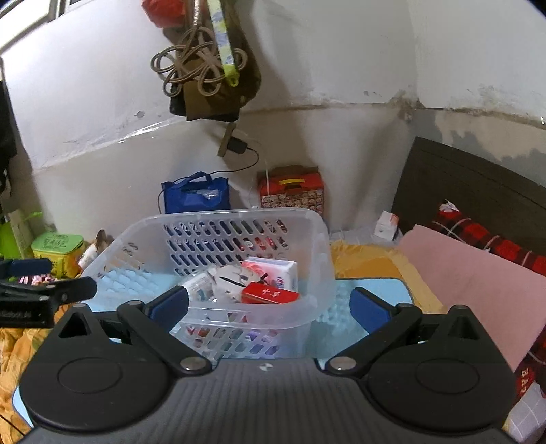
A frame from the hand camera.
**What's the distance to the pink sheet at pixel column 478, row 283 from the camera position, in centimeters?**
The camera is 49.9 cm from the pink sheet at pixel column 478, row 283.

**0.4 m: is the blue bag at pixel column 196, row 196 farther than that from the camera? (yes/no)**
yes

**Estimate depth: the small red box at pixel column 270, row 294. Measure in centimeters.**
It's about 24.8 cm away.

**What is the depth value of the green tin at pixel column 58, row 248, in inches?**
That's 33.0 in.

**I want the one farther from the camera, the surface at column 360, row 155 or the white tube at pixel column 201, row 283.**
It would be the surface at column 360, row 155.

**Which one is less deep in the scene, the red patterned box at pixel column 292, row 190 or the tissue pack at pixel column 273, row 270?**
Should be the tissue pack.

